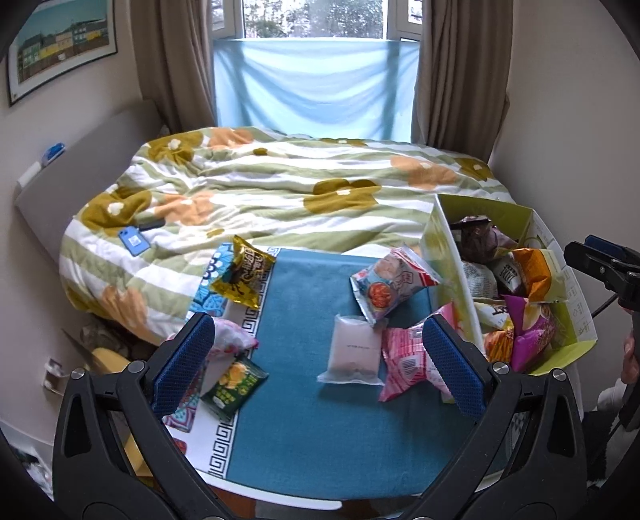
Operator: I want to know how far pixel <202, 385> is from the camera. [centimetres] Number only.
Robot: 27.6
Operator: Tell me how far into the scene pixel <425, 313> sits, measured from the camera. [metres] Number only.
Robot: 0.352
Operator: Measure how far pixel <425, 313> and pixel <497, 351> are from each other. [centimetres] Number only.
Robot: 13.9
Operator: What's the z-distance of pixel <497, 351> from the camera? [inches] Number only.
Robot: 8.8
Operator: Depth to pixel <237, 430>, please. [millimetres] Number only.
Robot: 236
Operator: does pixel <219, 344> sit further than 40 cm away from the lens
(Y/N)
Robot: N.
